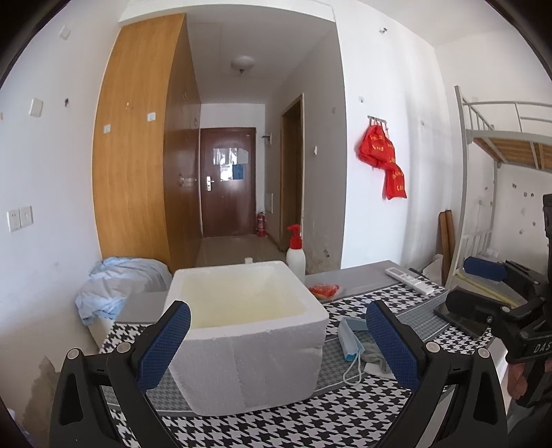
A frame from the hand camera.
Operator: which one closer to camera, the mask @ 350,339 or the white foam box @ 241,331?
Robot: The white foam box.
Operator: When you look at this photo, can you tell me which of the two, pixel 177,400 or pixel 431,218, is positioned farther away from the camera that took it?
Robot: Pixel 431,218.
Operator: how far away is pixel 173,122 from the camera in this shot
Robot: 4.4ft.
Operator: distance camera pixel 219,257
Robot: 9.4ft.
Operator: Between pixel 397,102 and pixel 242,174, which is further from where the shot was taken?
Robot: Pixel 242,174.
